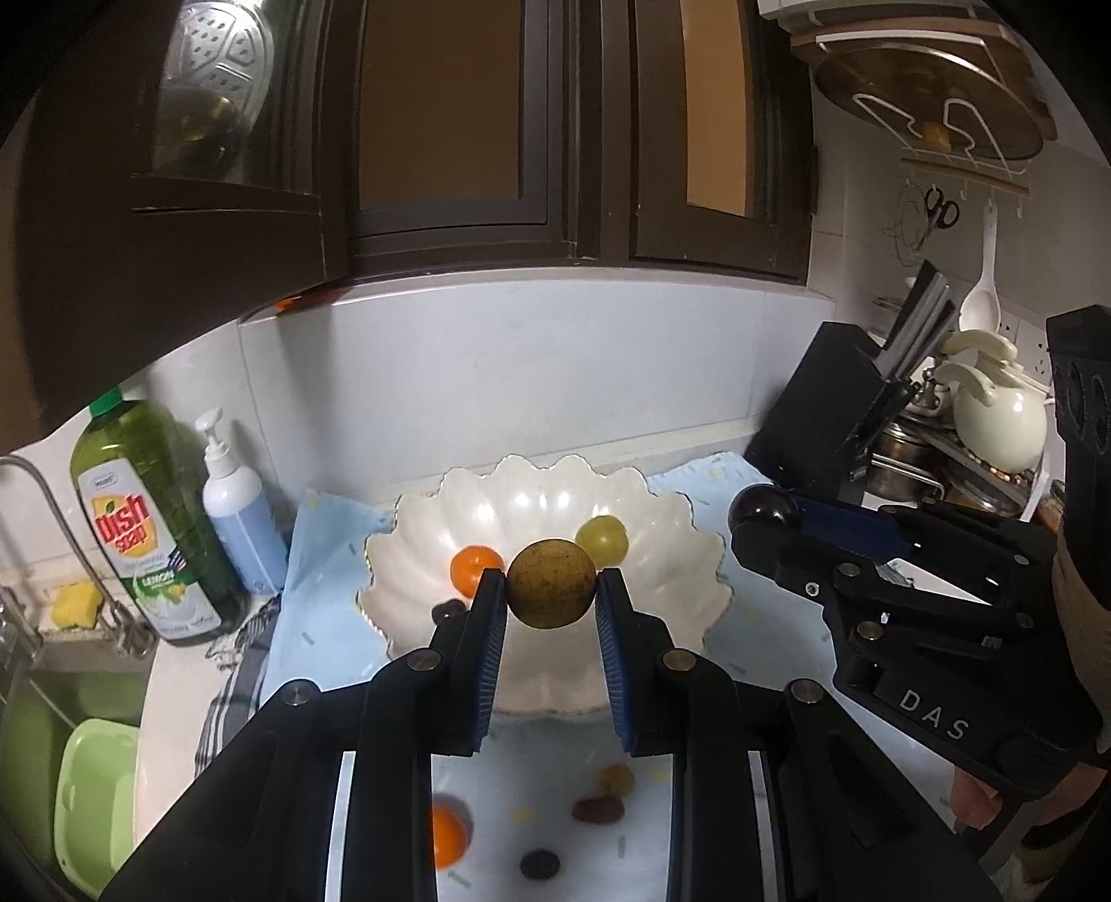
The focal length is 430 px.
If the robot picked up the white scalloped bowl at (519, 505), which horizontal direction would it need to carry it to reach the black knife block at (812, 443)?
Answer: Right
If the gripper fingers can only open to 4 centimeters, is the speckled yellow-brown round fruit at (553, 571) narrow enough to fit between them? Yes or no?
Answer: Yes
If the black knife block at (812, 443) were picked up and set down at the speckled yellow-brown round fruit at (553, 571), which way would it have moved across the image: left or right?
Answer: Left
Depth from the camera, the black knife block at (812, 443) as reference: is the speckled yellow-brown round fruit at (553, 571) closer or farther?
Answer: Closer
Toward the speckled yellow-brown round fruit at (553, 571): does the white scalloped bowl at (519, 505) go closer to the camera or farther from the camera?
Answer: Closer
